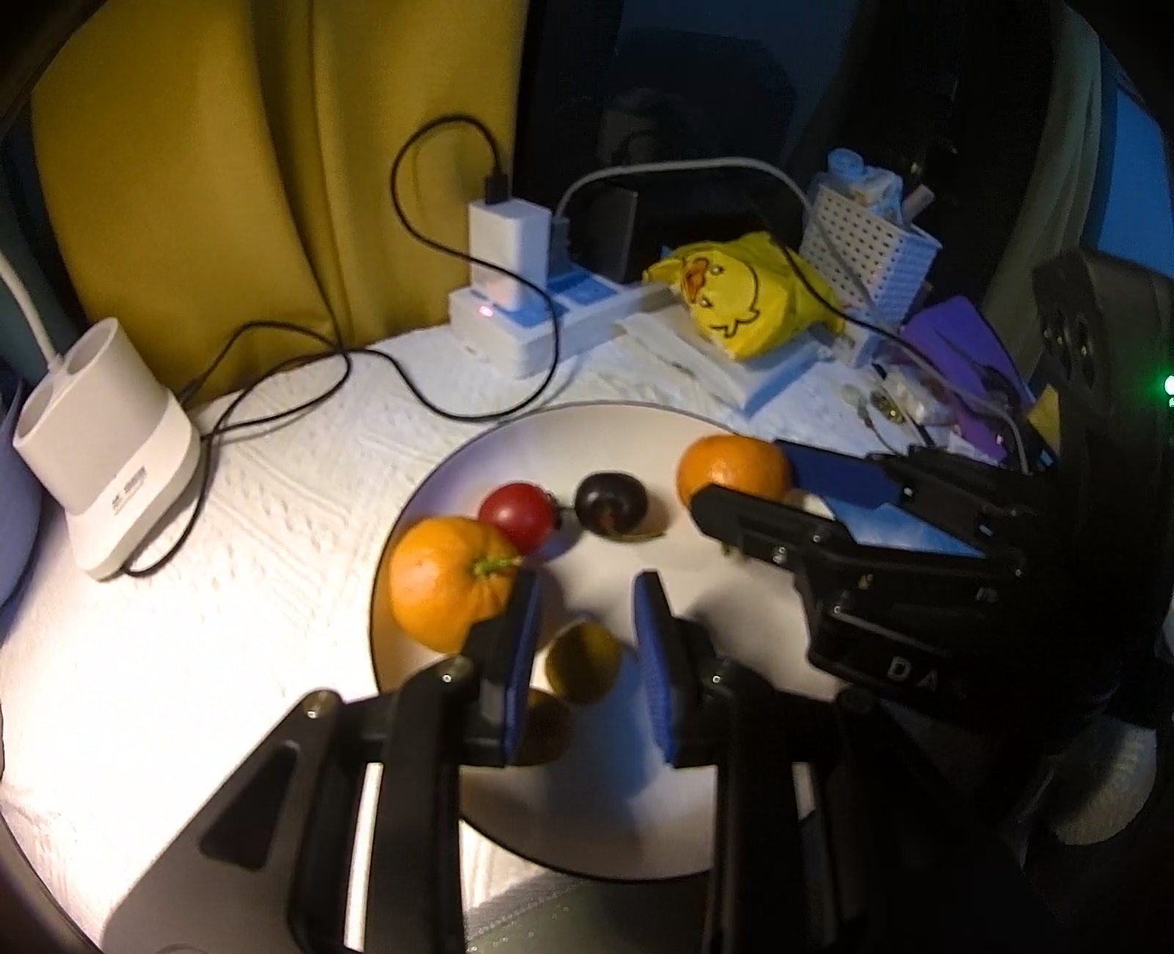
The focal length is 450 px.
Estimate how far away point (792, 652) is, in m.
0.151
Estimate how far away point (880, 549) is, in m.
0.095
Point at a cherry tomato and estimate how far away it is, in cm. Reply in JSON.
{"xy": [517, 513], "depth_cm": 15.1}
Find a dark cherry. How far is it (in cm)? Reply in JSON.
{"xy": [608, 500], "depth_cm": 16.2}
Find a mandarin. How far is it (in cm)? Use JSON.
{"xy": [734, 469], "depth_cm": 15.0}
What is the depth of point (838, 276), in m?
0.313
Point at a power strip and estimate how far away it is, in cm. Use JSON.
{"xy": [527, 323], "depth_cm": 23.3}
